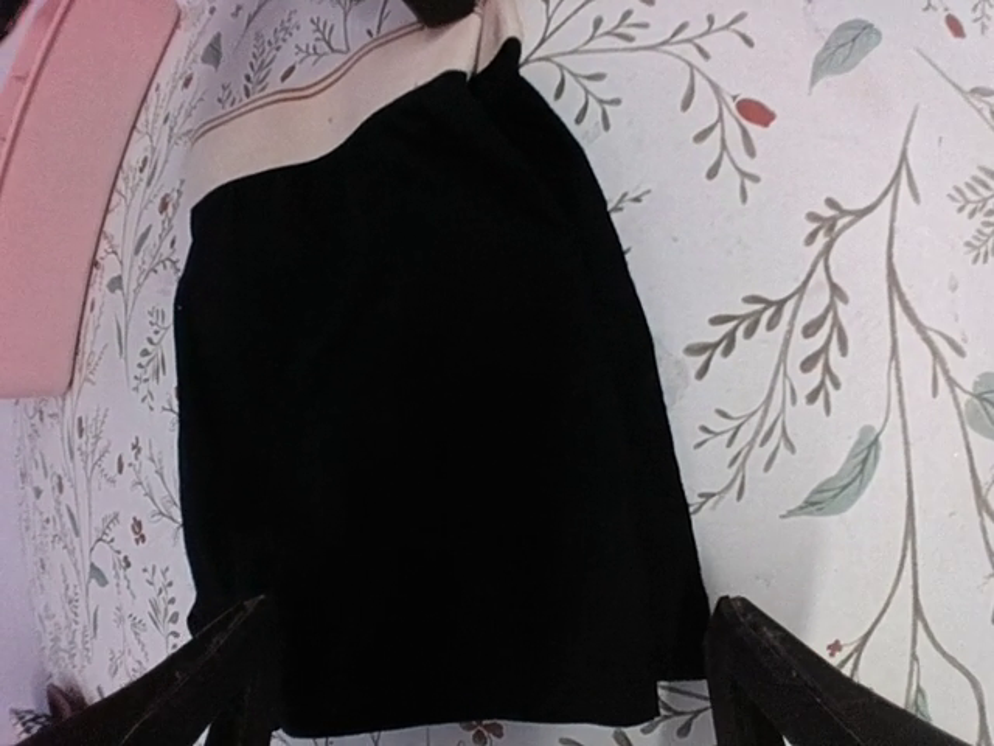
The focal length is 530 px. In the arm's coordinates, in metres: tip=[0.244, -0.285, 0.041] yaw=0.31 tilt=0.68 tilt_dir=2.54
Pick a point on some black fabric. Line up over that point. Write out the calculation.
Black fabric: pixel (426, 449)
Going straight down, the gripper lands at: (551, 587)
Gap right in the image ≈ -0.036 m
Gap up in the image ≈ 0.034 m
Image right, in the arm's axes = (cos(yaw), sin(yaw)) = (cos(0.31), sin(0.31)) = (0.952, 0.305)
Image up, in the arm's axes = (-sin(yaw), cos(yaw)) = (-0.305, 0.952)
Move = gap right · image right + gap up · image up = -0.036 · (0.952, 0.305) + 0.034 · (-0.305, 0.952) = (-0.045, 0.021) m
New position = tip + move = (0.244, -0.285) + (-0.045, 0.021) = (0.199, -0.264) m
Length of the move = √((-0.045)² + 0.021²) = 0.050 m
Lined up before the move (within 0.02 m)? 0.050 ≥ 0.02, so no
